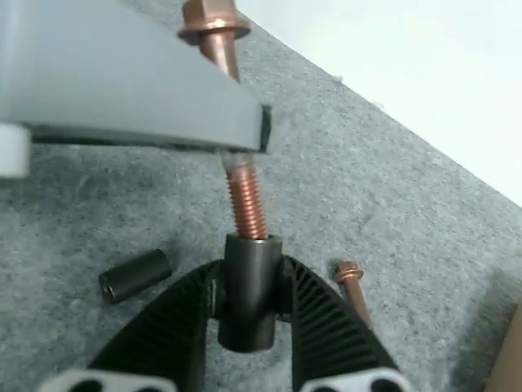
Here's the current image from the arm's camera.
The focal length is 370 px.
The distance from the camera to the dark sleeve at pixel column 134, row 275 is 0.194 meters.
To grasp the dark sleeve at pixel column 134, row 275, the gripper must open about 0.017 meters.
